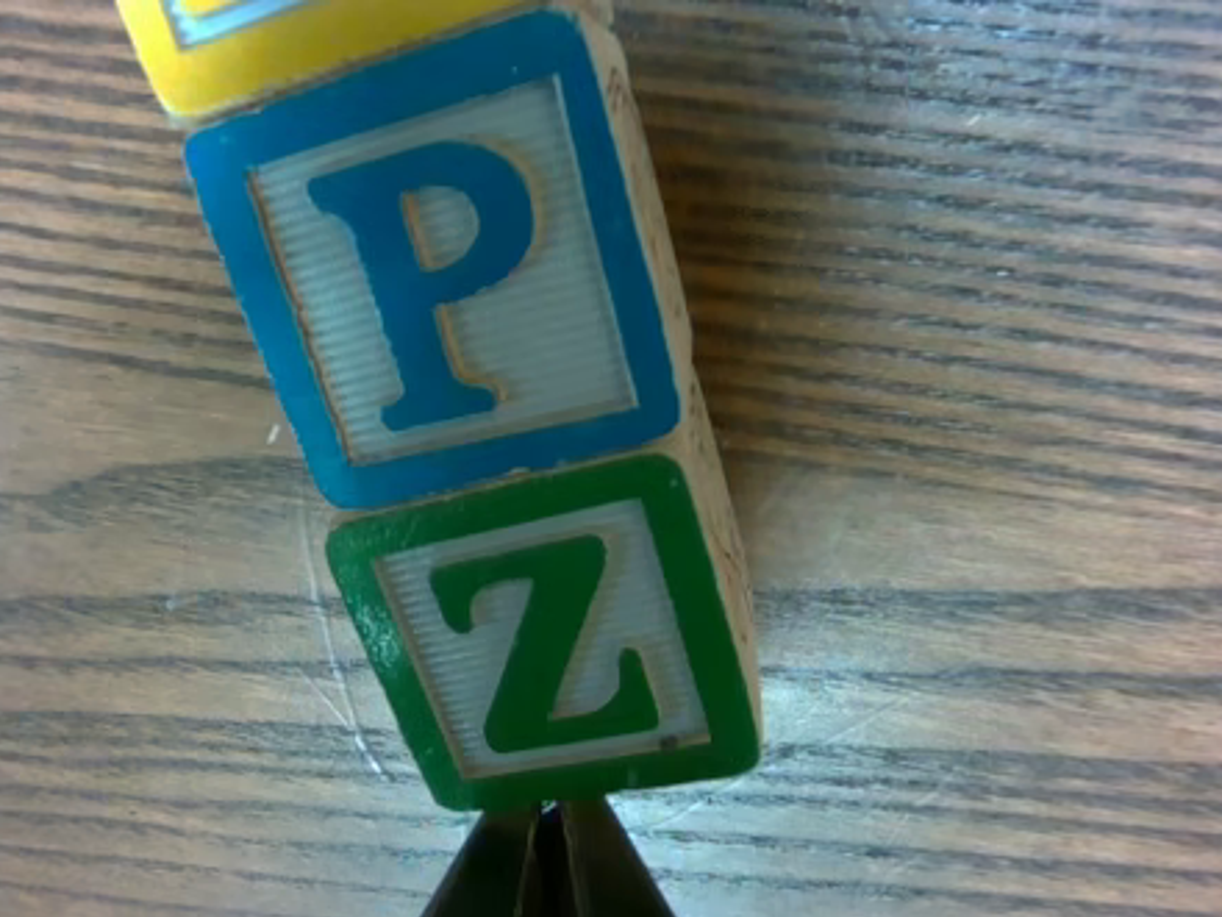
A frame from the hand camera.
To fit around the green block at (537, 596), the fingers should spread 3.0 cm.
